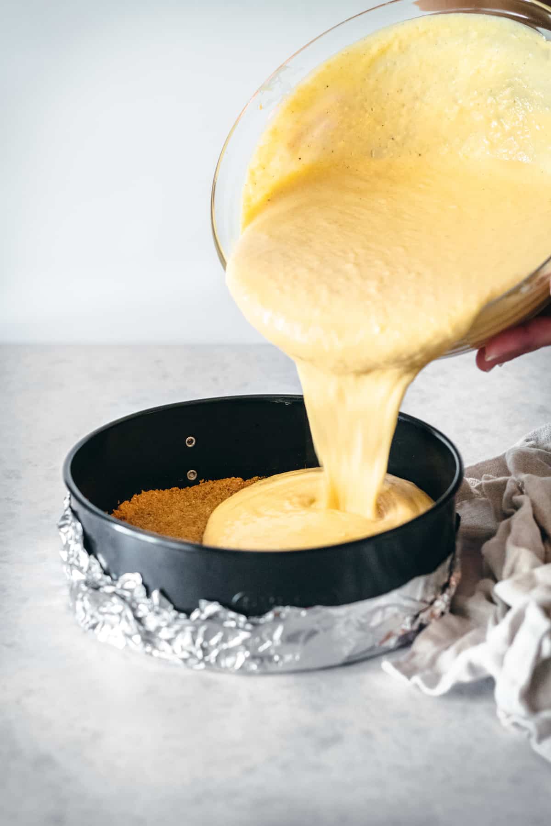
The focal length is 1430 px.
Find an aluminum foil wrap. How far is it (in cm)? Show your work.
Location: (239, 632)
Edge pixels: (71, 605), (444, 612)
Span in the image = sqrt((444 - 71)^2 + (612 - 605)^2) = 373 px
Actual span ≈ 22.5 cm
Depth = focal length * actual span / span in the image = 1430 * 22.5 / 373 = 86.3 cm
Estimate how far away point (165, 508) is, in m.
1.04
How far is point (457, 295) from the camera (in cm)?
84.0
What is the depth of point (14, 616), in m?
0.93
